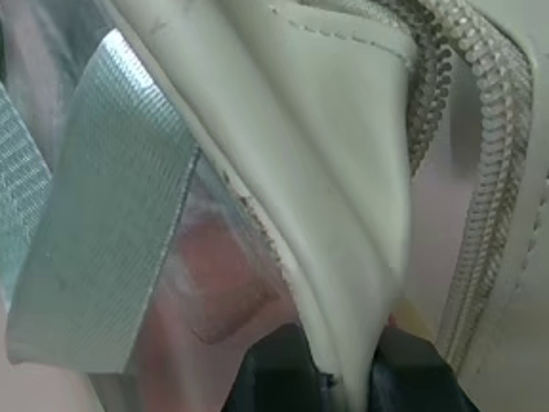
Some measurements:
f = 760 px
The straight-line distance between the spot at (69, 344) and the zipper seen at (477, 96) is 8.5cm.
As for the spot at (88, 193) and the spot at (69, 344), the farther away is the spot at (69, 344).
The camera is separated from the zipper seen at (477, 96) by 9.5cm.
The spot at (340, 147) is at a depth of 9.2cm.
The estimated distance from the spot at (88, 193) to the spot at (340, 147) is 4.2cm.
